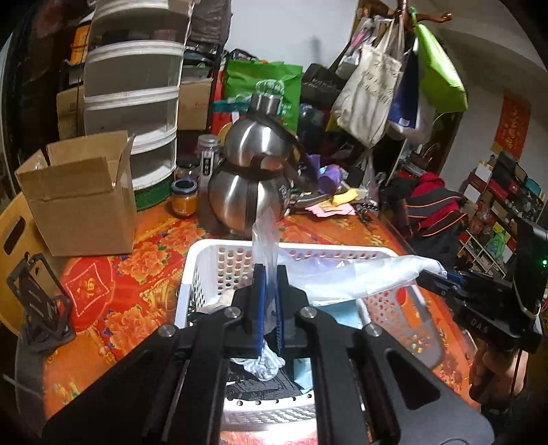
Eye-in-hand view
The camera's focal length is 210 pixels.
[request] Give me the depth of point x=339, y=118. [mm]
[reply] about 739 millimeters
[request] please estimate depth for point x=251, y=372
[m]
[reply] about 0.185 meters
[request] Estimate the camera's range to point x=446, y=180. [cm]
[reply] about 225.0 centimeters
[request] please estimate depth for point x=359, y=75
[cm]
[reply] about 60.8 centimeters
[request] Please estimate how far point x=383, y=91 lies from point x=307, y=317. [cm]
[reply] about 84.1 centimeters
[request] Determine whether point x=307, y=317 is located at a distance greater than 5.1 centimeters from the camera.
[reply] yes
